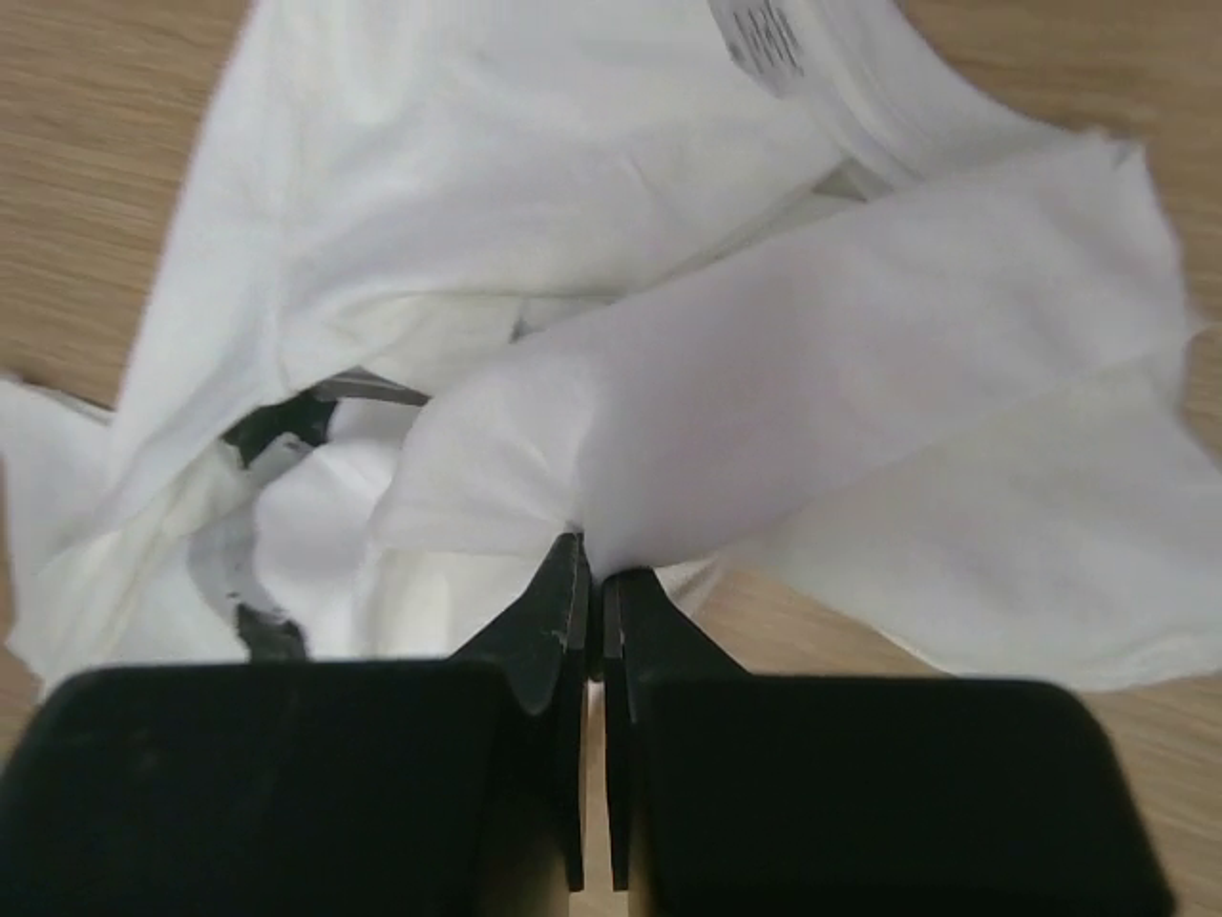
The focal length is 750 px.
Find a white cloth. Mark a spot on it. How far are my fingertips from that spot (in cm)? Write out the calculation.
Where the fingertips would meet: pixel (599, 548), depth: about 14.9 cm
White cloth: pixel (426, 180), depth: about 24.4 cm
Ahead = object depth - fingertip depth = 24.4 - 14.9 = 9.5 cm
Right of the fingertips: about -5.9 cm
Down from the fingertips: about -10.9 cm
Distance = sqrt(ahead^2 + right^2 + down^2) = sqrt(9.5^2 + (-5.9)^2 + (-10.9)^2) = 15.6 cm
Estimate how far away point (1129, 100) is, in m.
0.180
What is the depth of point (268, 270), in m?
0.260
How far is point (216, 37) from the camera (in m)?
0.256
